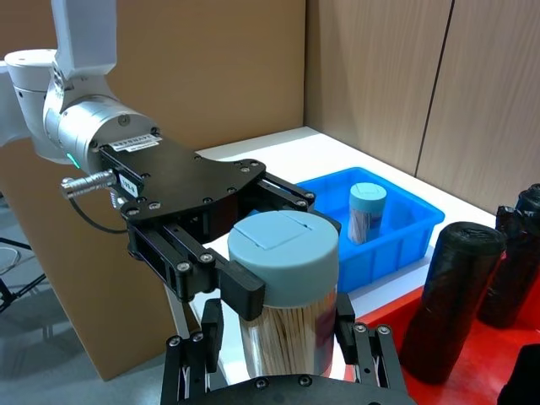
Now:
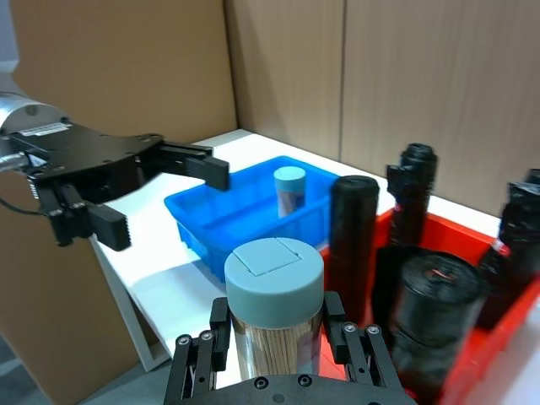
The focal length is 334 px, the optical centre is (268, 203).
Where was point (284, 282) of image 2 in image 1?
moved
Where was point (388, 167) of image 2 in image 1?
[501, 208]
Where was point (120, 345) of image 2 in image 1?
[162, 328]
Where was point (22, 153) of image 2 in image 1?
[111, 171]
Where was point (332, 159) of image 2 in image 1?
[408, 173]
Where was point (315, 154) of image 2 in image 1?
[387, 165]
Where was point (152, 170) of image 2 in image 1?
[245, 205]
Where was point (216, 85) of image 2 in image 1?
[288, 80]
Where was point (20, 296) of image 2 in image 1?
[79, 271]
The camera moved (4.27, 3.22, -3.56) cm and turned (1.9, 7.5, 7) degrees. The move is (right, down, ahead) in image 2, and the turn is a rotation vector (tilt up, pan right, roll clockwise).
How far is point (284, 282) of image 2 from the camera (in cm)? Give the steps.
Same point in image 1: it moved, so can't triangulate
Depth ~ 13.9 cm
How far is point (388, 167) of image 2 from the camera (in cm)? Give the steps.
Same point in image 1: (501, 208)
Lens distortion: small
Corrected for the turn = (501, 208) rotated by (-1.9, -7.5, -7) degrees = (441, 195)
Parallax in x = 441 - 388 = 53 px
Pixels from centre = 441 - 268 = 173 px
Depth = (focal length * move right - pixels from centre * move ahead) / parallax = (334 * 4.27 - 173 * (-3.56)) / 53 = (1426.18 - (-615.88)) / 53 = 2042.06 / 53 = 38.5 cm
